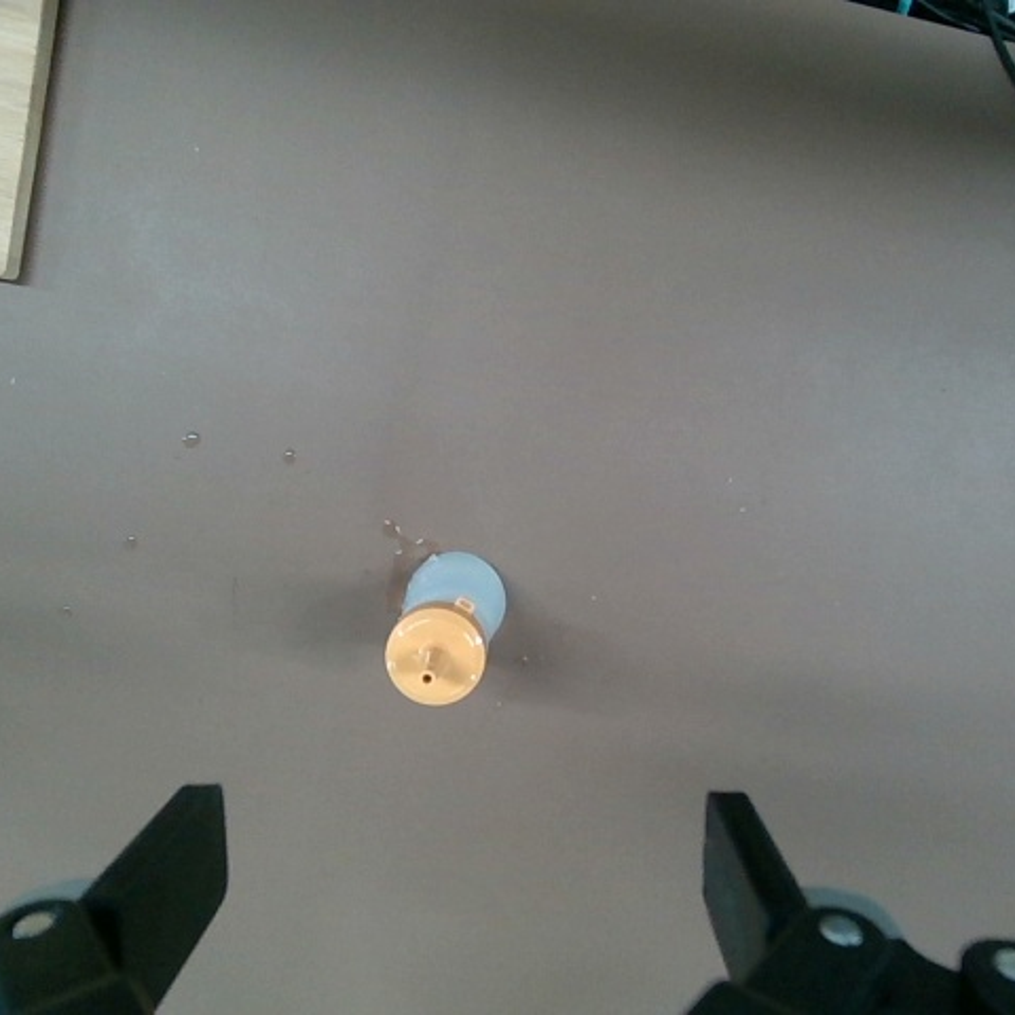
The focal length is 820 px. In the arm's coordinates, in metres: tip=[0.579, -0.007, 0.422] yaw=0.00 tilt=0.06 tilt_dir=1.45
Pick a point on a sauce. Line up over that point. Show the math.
Sauce: at (436, 637)
Where the gripper would land: (501, 560)
Gap right in the picture ~ -0.033 m
Gap up in the picture ~ -0.023 m
Picture right, in the arm's axes = (cos(yaw), sin(yaw)) = (cos(0.00), sin(0.00)) = (1.000, 0.000)
Picture up, in the arm's axes = (-sin(yaw), cos(yaw)) = (0.000, 1.000)
Move = gap right * picture right + gap up * picture up = -0.033 * (1.000, 0.000) + (-0.023) * (0.000, 1.000) = (-0.033, -0.023) m
Target = tip + move = (0.579, -0.007) + (-0.033, -0.023) = (0.546, -0.030) m
Distance to move = sqrt((-0.033)**2 + (-0.023)**2) = 0.040 m
Lined up already (within 0.02 m)? 0.040 >= 0.02, so no
